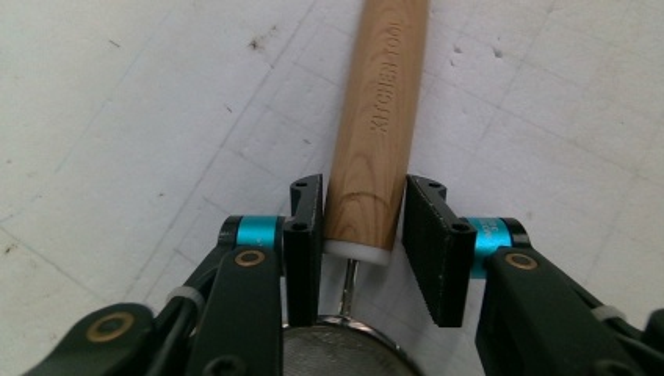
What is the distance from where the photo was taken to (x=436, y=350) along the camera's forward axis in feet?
0.34

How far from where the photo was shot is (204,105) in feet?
0.41

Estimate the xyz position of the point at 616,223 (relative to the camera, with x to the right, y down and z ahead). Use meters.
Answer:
(0.091, 0.011, 0.108)

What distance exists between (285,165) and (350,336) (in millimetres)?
59

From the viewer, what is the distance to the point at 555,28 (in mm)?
121

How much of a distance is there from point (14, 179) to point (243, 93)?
91 mm

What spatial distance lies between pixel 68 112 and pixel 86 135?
0.52 inches

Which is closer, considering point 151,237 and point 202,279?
point 202,279

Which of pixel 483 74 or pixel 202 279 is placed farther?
pixel 483 74

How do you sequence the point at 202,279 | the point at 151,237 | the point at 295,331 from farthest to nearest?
the point at 151,237 > the point at 295,331 > the point at 202,279

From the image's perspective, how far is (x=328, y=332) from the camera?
91 millimetres

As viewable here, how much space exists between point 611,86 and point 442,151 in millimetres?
63

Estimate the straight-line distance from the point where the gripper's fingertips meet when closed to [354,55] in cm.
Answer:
5.2

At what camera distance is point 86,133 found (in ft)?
0.41

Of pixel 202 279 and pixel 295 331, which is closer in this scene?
pixel 202 279

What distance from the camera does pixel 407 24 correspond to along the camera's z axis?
0.358ft

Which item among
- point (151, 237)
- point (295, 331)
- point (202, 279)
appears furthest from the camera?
point (151, 237)

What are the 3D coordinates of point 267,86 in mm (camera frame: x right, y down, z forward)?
(-24, -37, 125)

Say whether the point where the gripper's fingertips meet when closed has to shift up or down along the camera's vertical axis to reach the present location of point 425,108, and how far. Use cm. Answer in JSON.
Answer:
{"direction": "up", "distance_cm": 3.5}

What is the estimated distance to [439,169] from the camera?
11.5 cm

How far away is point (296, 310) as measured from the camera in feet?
0.25

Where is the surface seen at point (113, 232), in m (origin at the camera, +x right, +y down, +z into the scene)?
(-0.077, 0.016, 0.118)

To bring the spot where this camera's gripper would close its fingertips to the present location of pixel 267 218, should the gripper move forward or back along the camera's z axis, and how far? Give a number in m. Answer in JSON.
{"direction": "back", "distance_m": 0.034}

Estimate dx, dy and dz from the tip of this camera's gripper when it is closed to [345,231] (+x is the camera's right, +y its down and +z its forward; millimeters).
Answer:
(-6, 3, -28)

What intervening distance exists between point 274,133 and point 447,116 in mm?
61

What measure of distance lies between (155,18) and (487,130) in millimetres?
133

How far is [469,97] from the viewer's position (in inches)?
4.67
